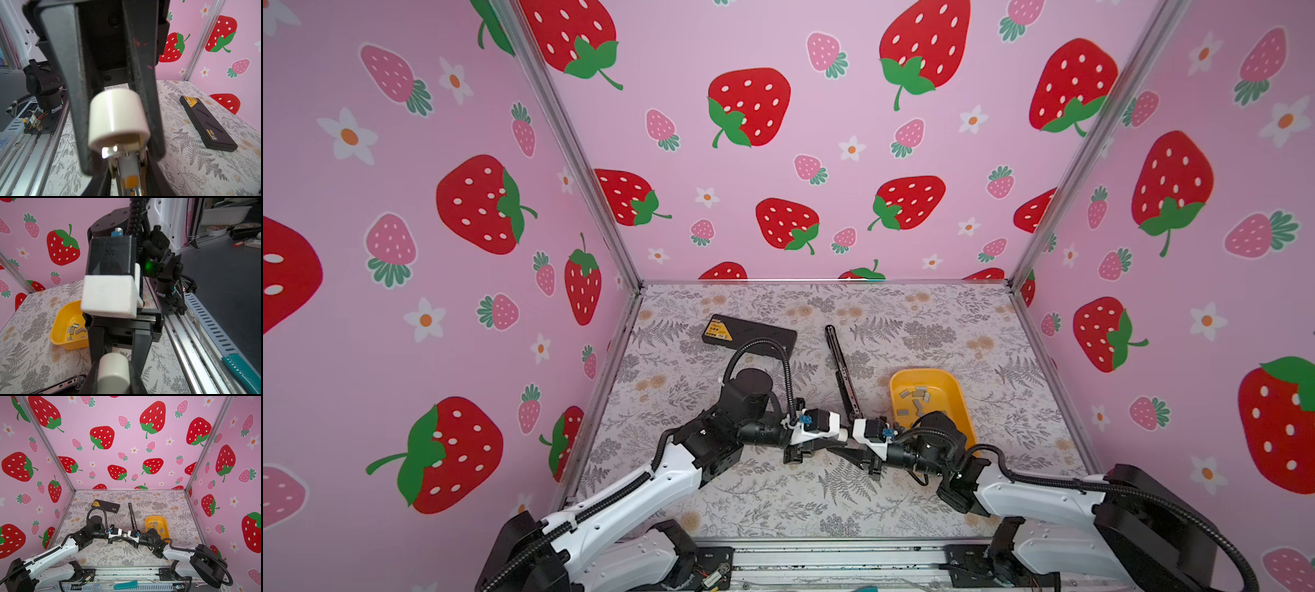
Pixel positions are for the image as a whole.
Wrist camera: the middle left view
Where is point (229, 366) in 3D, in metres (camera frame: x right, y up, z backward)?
(0.209, -0.142, -0.270)

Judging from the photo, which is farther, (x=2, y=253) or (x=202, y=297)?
(x=2, y=253)

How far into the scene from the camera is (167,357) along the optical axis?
30.5cm

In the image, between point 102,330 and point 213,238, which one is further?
point 213,238

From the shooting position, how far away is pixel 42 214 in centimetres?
47.6

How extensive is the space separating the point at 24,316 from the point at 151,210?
0.68 meters

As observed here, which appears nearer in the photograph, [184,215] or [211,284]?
[184,215]

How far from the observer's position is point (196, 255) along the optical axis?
0.62 meters

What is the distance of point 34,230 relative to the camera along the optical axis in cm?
50.2

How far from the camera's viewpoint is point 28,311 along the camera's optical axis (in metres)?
0.51

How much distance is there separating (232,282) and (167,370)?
1.249ft

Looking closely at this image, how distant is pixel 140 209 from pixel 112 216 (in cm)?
9.4

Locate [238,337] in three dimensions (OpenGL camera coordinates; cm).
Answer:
(26.5, -9.8, -32.3)

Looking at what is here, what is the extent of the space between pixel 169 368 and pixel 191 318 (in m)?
0.16

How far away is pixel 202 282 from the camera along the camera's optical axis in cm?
47.9

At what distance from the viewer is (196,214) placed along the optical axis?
23.59 inches

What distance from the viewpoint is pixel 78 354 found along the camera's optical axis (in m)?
0.33

